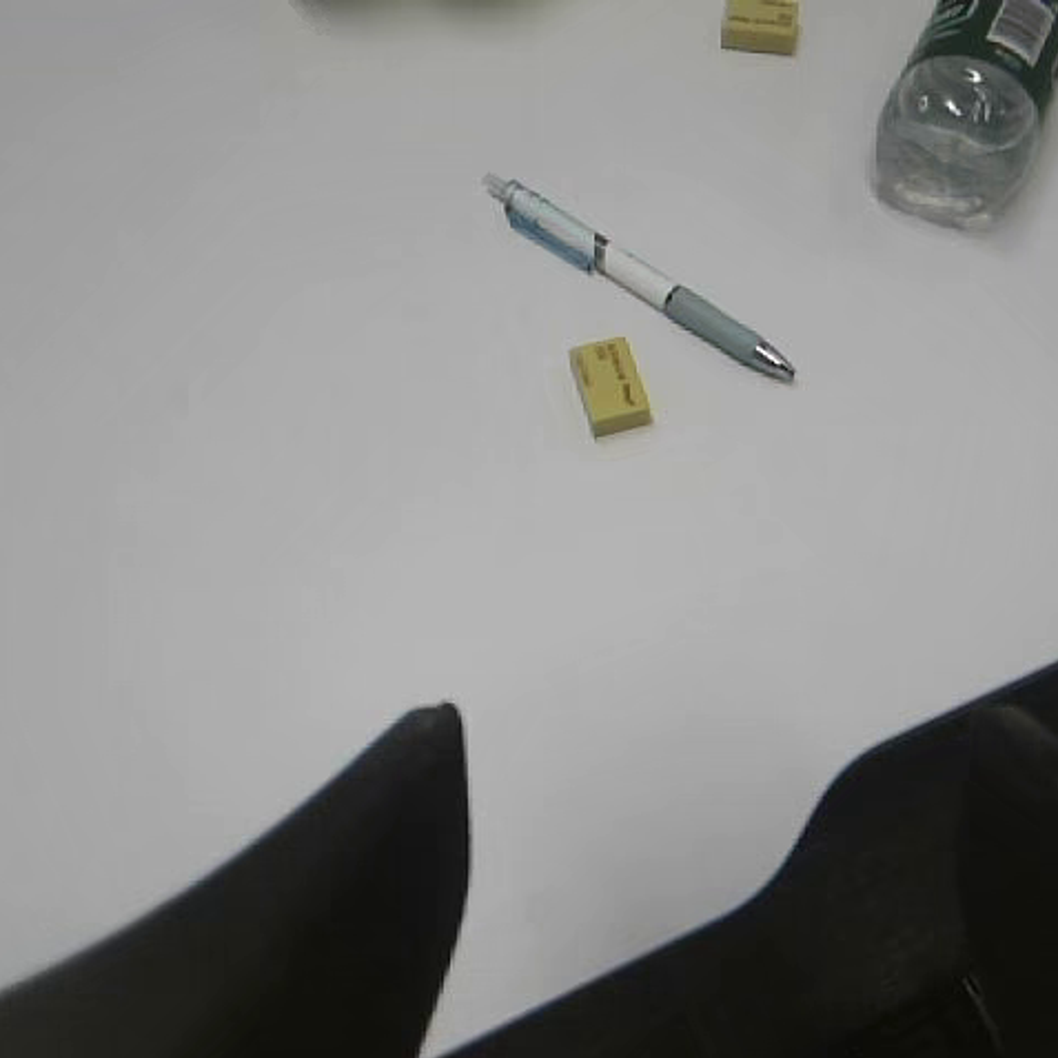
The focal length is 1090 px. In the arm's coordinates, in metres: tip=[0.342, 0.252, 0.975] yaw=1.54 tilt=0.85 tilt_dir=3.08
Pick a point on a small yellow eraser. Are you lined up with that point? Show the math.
Small yellow eraser: at (604, 367)
Where the gripper would land if lowered vertically: (664, 956)
Error right in the image: about -0.026 m
Error up in the image: about 0.189 m
Image right, in the arm's axes = (cos(yaw), sin(yaw)) = (cos(1.54), sin(1.54)) = (0.031, 1.000)
Image up, in the arm's axes = (-sin(yaw), cos(yaw)) = (-1.000, 0.031)
Move = error right * image right + error up * image up = -0.026 * (0.031, 1.000) + 0.189 * (-1.000, 0.031) = (-0.190, -0.020) m
Target = tip + move = (0.342, 0.252) + (-0.190, -0.020) = (0.152, 0.232) m
Length of the move = sqrt((-0.190)^2 + (-0.020)^2) = 0.191 m
Lined up (within 0.02 m)? 0.191 >= 0.02, so no
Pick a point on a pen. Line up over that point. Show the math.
Pen: at (575, 242)
Where the gripper would land if lowered vertically: (664, 956)
Error right in the image: about -0.040 m
Error up in the image: about 0.249 m
Image right, in the arm's axes = (cos(yaw), sin(yaw)) = (cos(1.54), sin(1.54)) = (0.031, 1.000)
Image up, in the arm's axes = (-sin(yaw), cos(yaw)) = (-1.000, 0.031)
Move = error right * image right + error up * image up = -0.040 * (0.031, 1.000) + 0.249 * (-1.000, 0.031) = (-0.250, -0.032) m
Target = tip + move = (0.342, 0.252) + (-0.250, -0.032) = (0.092, 0.220) m
Length of the move = sqrt((-0.250)^2 + (-0.032)^2) = 0.252 m
Lined up before moving (within 0.02 m)? 0.252 >= 0.02, so no
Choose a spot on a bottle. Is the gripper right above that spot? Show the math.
Bottle: at (963, 112)
Where the gripper would land if lowered vertically: (664, 956)
Error right in the image: about 0.100 m
Error up in the image: about 0.279 m
Image right, in the arm's axes = (cos(yaw), sin(yaw)) = (cos(1.54), sin(1.54)) = (0.031, 1.000)
Image up, in the arm's axes = (-sin(yaw), cos(yaw)) = (-1.000, 0.031)
Move = error right * image right + error up * image up = 0.100 * (0.031, 1.000) + 0.279 * (-1.000, 0.031) = (-0.276, 0.109) m
Target = tip + move = (0.342, 0.252) + (-0.276, 0.109) = (0.066, 0.361) m
Length of the move = sqrt((-0.276)^2 + 0.109^2) = 0.297 m
Lined up (within 0.02 m)? 0.297 >= 0.02, so no
